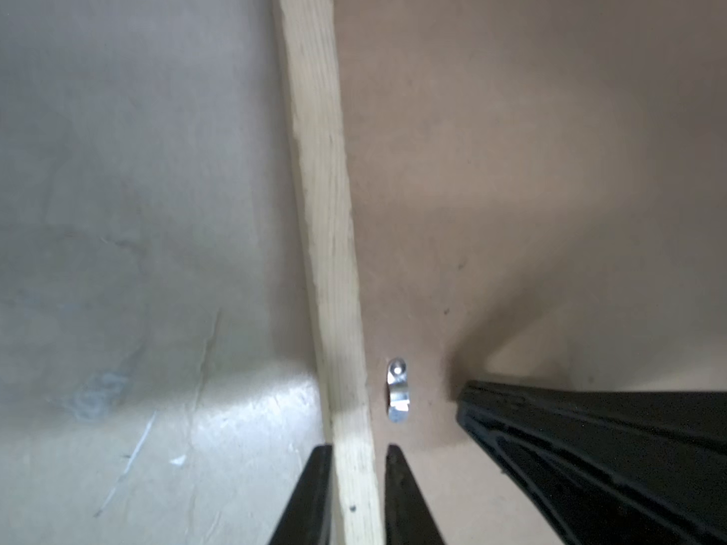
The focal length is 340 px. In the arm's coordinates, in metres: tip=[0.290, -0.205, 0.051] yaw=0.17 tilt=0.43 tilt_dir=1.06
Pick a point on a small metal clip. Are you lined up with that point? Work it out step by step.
Small metal clip: at (397, 376)
Going straight down, the gripper lands at: (338, 430)
Offset right in the image ~ 0.027 m
Offset up in the image ~ 0.010 m
Image right, in the arm's axes = (cos(yaw), sin(yaw)) = (cos(0.17), sin(0.17)) = (0.986, 0.169)
Image up, in the arm's axes = (-sin(yaw), cos(yaw)) = (-0.169, 0.986)
Move = offset right * image right + offset up * image up = 0.027 * (0.986, 0.169) + 0.010 * (-0.169, 0.986) = (0.025, 0.014) m
Target = tip + move = (0.290, -0.205) + (0.025, 0.014) = (0.315, -0.191) m
Distance to move = sqrt(0.025**2 + 0.014**2) = 0.029 m
Lined up (within 0.02 m)? 0.029 >= 0.02, so no
